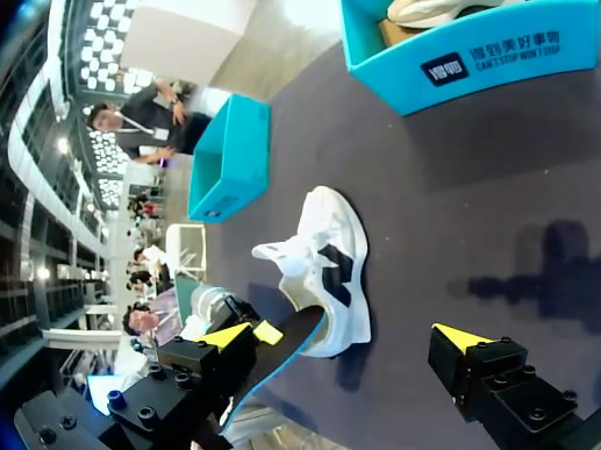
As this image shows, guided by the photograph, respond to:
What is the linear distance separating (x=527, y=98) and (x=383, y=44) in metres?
0.29

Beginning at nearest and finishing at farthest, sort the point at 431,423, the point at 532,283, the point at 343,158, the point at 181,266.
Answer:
the point at 532,283, the point at 431,423, the point at 343,158, the point at 181,266

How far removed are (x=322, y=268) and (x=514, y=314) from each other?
0.28 metres

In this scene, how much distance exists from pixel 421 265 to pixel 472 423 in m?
0.27

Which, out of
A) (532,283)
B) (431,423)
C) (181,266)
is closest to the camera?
(532,283)

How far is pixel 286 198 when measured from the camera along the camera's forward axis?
0.59 meters

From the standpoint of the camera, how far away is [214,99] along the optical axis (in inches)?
180.82

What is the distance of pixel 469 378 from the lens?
2.30 inches

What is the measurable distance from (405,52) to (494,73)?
136mm

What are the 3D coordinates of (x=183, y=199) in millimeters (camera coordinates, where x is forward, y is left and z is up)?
(5343, 2816, 627)

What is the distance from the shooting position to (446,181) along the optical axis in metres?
0.29

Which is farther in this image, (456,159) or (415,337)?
(415,337)

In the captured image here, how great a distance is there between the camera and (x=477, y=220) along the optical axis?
0.837 ft

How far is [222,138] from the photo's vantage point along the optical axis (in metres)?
0.87

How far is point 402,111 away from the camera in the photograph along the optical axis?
0.34m

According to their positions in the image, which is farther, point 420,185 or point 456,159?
point 420,185

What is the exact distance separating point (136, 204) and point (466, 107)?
8.86 meters

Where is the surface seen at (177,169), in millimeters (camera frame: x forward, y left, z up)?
(6251, 3564, 1597)

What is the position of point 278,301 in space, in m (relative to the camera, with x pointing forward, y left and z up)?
(0.582, 0.058, -0.187)

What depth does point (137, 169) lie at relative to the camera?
7.10 metres

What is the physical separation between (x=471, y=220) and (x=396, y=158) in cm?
15.7

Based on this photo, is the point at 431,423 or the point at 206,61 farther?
the point at 206,61

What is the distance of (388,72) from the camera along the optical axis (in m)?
0.26
